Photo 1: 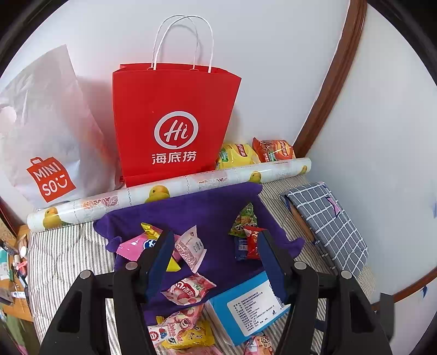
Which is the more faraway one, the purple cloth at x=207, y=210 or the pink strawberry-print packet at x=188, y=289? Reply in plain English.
The purple cloth sits farther back.
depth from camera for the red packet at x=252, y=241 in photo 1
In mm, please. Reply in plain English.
Roughly 303 mm.
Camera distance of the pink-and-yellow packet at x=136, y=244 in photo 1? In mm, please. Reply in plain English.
226 mm, roughly.
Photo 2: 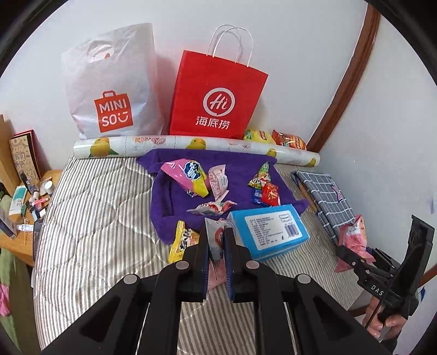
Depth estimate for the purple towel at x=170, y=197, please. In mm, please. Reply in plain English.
That's 329 mm.
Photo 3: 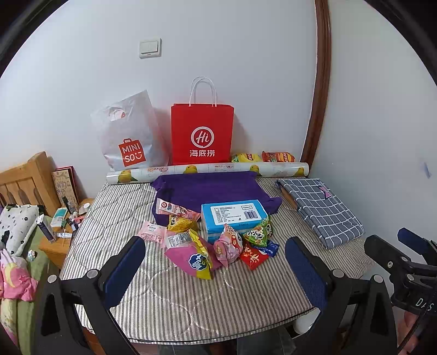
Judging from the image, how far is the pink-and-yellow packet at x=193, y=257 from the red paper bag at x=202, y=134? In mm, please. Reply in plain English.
About 451 mm.
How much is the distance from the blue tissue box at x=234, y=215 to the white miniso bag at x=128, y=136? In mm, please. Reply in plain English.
I'd say 442 mm.
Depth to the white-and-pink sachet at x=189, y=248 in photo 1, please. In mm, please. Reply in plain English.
Somewhere near 263 mm.
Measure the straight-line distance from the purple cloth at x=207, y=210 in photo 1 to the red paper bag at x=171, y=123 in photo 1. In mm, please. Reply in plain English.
approx 201 mm
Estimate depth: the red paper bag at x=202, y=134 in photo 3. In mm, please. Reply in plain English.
591 mm or so.
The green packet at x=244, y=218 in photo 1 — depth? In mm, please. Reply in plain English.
It's roughly 335 mm from the lens.
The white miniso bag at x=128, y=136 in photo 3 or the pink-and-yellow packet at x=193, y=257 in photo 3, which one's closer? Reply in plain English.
It's the pink-and-yellow packet.
